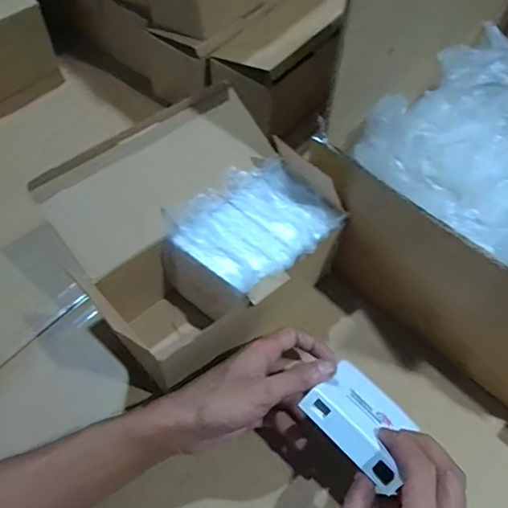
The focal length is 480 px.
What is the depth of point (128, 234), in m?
0.372
